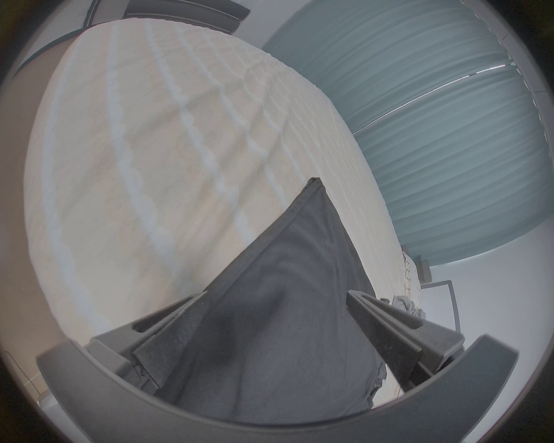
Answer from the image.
How far into the scene is pixel (273, 87), counting from the camera? A rough figure will do.

316 mm

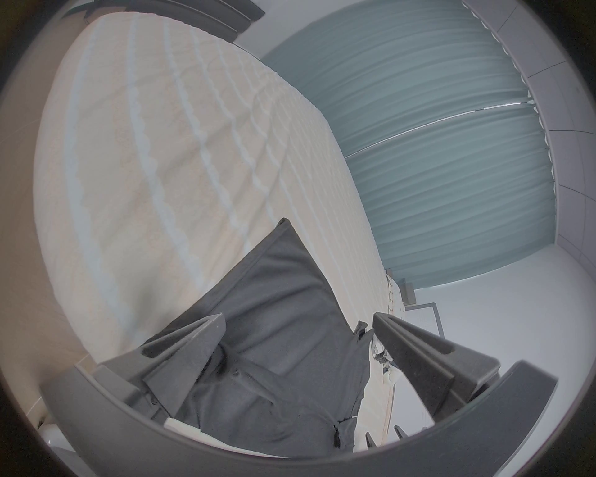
How far into the scene is pixel (262, 198), counting from the camera? A rough figure will do.

251 mm

